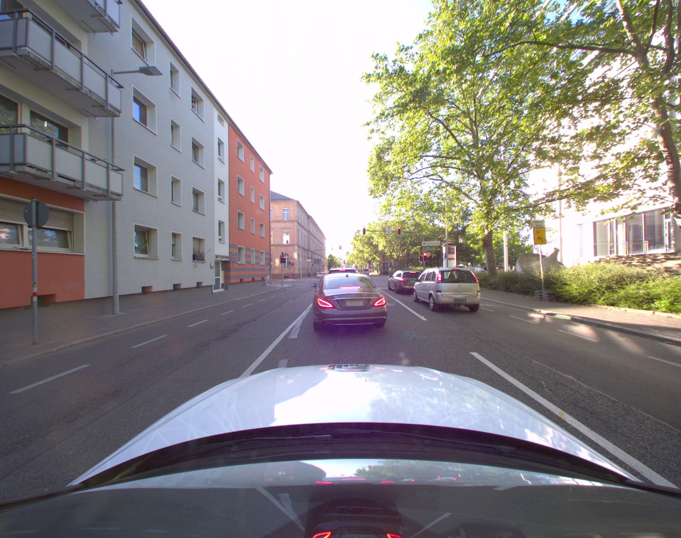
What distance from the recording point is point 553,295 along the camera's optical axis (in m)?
10.6

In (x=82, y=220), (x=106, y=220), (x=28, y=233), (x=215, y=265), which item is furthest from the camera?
(x=215, y=265)

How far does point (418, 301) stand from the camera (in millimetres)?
11803

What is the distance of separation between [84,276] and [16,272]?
169cm

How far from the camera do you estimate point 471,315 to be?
8.36 meters

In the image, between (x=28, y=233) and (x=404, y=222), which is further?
(x=404, y=222)

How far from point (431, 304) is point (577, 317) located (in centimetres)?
418

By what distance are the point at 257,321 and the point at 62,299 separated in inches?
225

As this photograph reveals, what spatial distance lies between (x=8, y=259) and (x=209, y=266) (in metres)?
9.18

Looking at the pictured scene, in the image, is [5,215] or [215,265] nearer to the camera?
[5,215]

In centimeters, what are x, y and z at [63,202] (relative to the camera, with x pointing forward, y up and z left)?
(764, 193, 844)

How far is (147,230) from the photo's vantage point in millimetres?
11421

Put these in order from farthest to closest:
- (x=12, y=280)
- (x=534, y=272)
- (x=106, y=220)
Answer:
(x=534, y=272) → (x=106, y=220) → (x=12, y=280)

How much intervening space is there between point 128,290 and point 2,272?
3635 millimetres

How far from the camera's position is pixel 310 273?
57.0m

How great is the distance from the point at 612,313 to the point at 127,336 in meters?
13.7

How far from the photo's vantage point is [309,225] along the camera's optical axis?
57.1 meters

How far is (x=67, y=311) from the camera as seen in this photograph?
7865 mm

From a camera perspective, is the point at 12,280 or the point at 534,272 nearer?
the point at 12,280

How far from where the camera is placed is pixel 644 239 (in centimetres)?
1886

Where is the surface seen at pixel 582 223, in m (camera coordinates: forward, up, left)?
(23.86, 4.04, -22.17)

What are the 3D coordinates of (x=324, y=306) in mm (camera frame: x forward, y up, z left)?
(5791, -876, 468)

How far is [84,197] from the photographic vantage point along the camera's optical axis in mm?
8058
